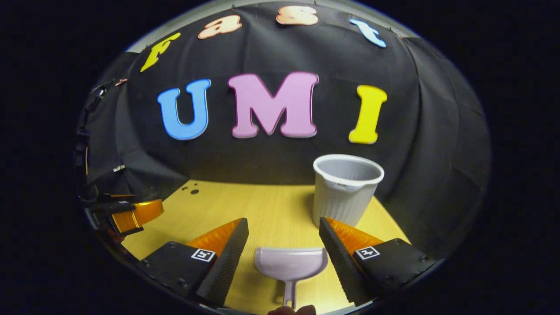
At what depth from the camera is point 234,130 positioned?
553 millimetres

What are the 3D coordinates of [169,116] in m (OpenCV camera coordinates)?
(-0.520, -0.225, 0.485)

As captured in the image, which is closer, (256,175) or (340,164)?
(340,164)

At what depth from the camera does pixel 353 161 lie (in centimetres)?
47.5

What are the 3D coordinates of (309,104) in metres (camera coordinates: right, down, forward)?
(0.112, -0.228, 0.493)

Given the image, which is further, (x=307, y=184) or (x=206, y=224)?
(x=307, y=184)

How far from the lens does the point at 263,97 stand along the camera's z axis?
1.565ft

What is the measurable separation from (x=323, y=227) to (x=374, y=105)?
596mm

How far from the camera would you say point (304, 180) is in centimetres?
68.8

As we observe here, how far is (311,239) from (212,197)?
1.676ft

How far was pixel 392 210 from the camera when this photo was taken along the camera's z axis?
61.5 centimetres

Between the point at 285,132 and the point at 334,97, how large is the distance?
256mm

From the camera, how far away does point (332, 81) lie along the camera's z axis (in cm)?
43.9

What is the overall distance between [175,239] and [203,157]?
45.5cm

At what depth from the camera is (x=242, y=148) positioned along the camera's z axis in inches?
23.62

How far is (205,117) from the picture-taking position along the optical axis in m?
0.516

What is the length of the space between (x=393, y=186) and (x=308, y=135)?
691mm

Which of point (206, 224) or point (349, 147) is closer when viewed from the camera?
point (206, 224)

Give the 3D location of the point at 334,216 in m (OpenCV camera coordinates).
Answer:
(0.166, 0.204, 0.371)

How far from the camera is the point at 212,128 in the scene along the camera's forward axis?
54.6 cm

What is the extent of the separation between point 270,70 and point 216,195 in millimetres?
684
